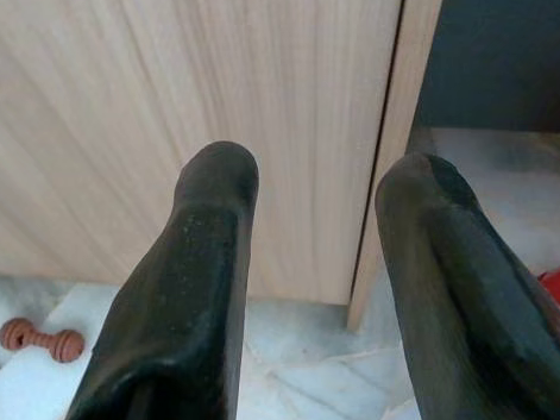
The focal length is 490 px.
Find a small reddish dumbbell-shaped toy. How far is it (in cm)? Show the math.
Location: (41, 337)
Edges: (1, 330), (83, 350)
Span in the image = √((83 − 1)² + (350 − 330)²) = 84 px
Physical span ≈ 11.0 cm
Distance from the camera = focal length × physical span / span in the image = 490 × 11.0 / 84 = 64.2 cm
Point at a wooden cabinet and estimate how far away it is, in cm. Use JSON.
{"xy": [138, 50], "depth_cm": 25.5}
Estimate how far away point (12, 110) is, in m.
0.312
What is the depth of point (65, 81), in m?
0.283
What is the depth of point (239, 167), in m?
0.098
